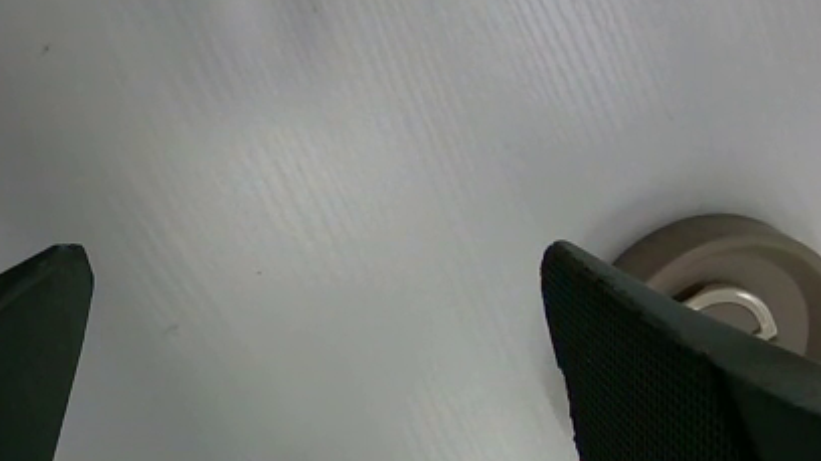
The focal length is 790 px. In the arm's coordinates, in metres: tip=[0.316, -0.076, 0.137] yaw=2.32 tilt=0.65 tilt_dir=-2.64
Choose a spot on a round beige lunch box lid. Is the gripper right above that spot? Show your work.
Round beige lunch box lid: at (729, 266)
Going straight down, the gripper lands at: (250, 134)
Gap right in the picture ≈ 0.184 m
Gap up in the picture ≈ -0.061 m
Picture right, in the arm's axes = (cos(yaw), sin(yaw)) = (cos(2.32), sin(2.32)) = (-0.681, 0.732)
Picture up, in the arm's axes = (-sin(yaw), cos(yaw)) = (-0.732, -0.681)
Move = gap right × picture right + gap up × picture up = 0.184 × (-0.681, 0.732) + (-0.061) × (-0.732, -0.681) = (-0.081, 0.176) m
Target = tip + move = (0.316, -0.076) + (-0.081, 0.176) = (0.235, 0.100) m
Distance to move = √((-0.081)² + 0.176²) = 0.194 m
Lined up (within 0.02 m)? 0.194 ≥ 0.02, so no
